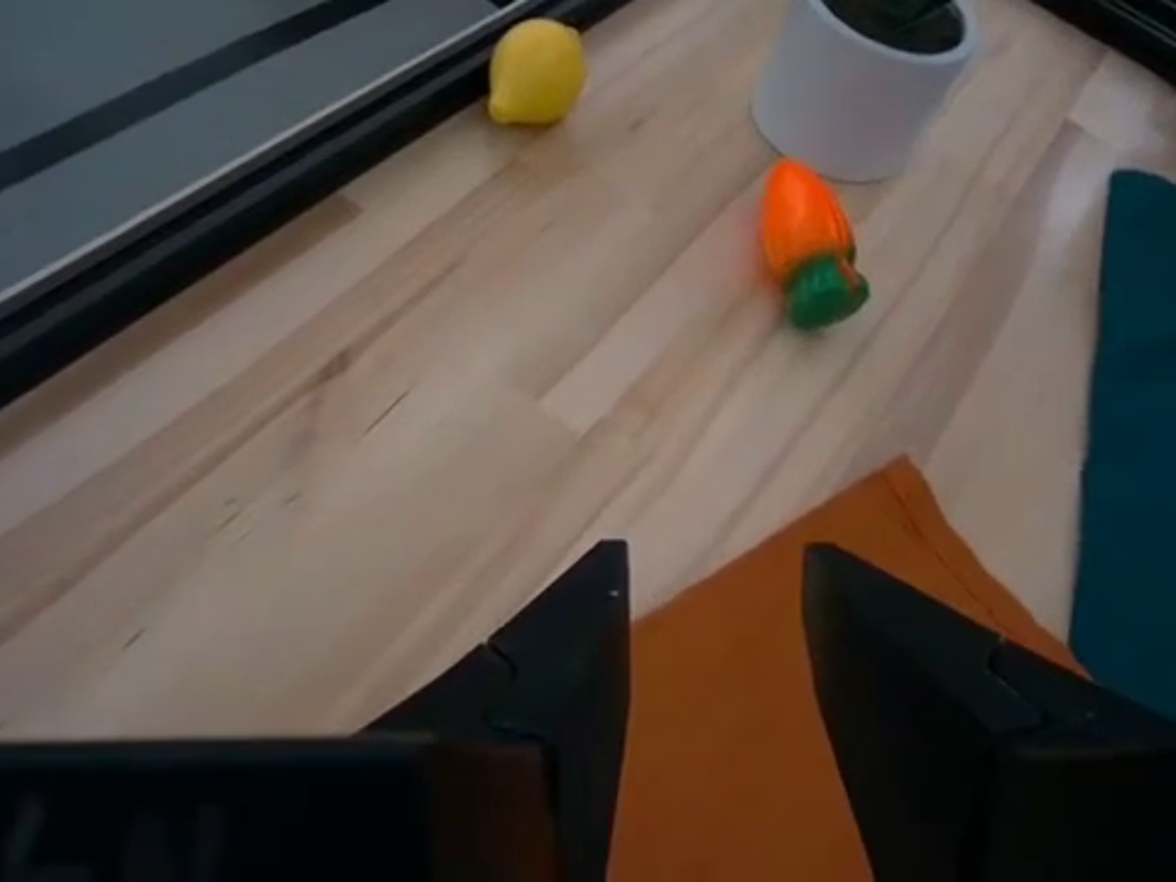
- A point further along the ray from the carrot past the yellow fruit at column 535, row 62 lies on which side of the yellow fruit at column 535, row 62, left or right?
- Left.
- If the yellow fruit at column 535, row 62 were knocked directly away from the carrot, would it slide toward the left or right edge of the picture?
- Left.
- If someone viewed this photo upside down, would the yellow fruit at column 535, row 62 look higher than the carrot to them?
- No.
